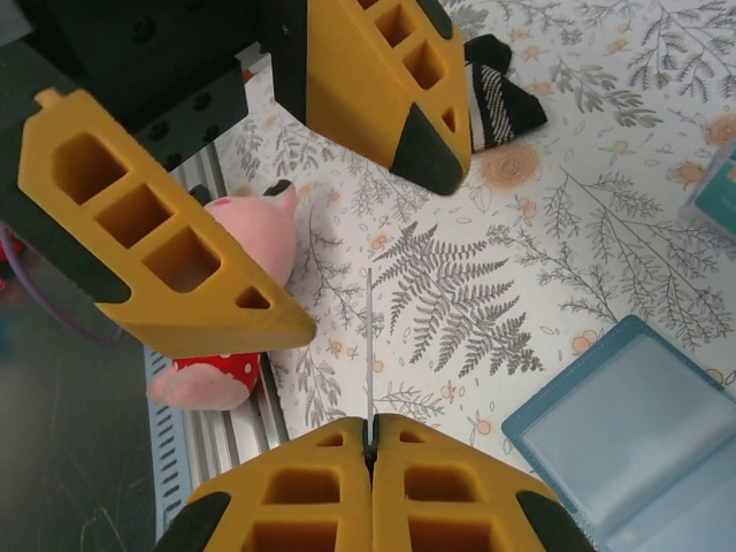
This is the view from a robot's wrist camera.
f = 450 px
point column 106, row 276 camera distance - 78 mm
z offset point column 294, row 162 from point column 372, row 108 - 363 mm
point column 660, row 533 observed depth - 222 mm
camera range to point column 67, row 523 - 418 mm
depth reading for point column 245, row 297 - 89 mm
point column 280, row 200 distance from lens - 385 mm
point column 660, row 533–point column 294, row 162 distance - 426 mm
